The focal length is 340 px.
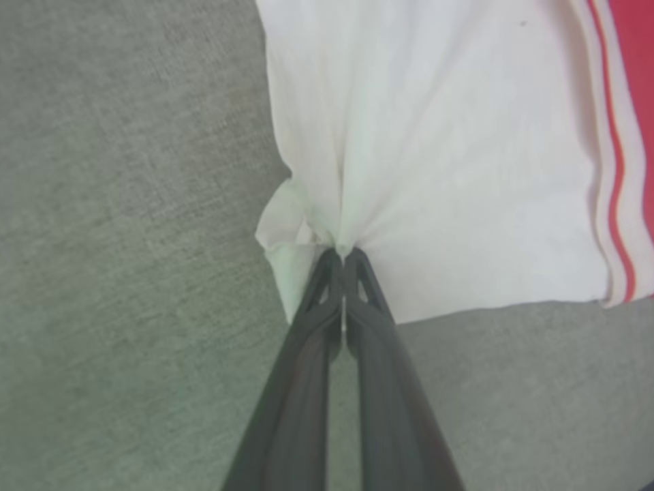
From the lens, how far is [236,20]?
0.283ft

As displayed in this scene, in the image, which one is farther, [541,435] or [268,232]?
[541,435]

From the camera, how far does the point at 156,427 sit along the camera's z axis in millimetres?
106

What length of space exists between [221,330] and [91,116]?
6.7 cm

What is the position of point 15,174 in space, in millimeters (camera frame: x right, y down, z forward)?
(-84, -19, 93)

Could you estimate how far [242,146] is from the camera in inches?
3.57

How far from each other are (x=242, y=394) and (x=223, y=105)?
0.083 m

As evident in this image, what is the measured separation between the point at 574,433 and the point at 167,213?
163 millimetres

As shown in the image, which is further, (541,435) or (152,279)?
(541,435)

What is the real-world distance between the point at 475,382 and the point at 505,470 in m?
0.037

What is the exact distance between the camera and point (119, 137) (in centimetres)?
9.1

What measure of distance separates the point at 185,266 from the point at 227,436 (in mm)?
54

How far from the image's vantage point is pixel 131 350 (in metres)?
0.101

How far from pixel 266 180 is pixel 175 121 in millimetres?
28

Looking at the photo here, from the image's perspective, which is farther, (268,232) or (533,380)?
(533,380)

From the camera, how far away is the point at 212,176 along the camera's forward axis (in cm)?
9.2

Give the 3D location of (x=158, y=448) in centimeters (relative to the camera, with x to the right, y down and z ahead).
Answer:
(-5.2, 6.3, 10.7)

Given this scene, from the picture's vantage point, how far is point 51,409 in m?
0.105

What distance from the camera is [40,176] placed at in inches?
3.67

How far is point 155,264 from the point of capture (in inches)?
3.79

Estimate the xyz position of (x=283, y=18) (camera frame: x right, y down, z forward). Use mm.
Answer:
(-12, -60, 87)
